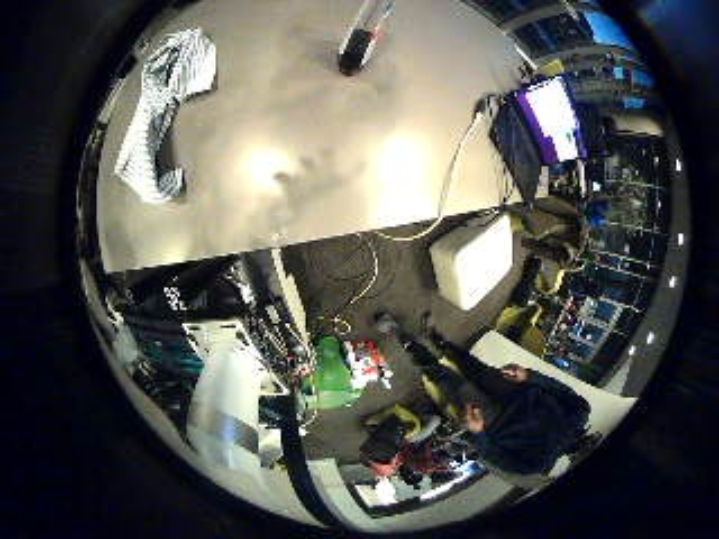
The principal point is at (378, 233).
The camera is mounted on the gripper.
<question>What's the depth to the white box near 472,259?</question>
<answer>35.1 in from the camera.</answer>
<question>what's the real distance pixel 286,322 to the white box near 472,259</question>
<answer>Looks like 38.2 in.</answer>
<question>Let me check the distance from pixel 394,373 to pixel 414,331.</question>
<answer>Somewhere around 20.7 in.</answer>
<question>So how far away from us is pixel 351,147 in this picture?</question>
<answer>It's roughly 10.2 in from the lens.</answer>
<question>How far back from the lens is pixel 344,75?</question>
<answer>It's roughly 9.2 in from the lens.</answer>
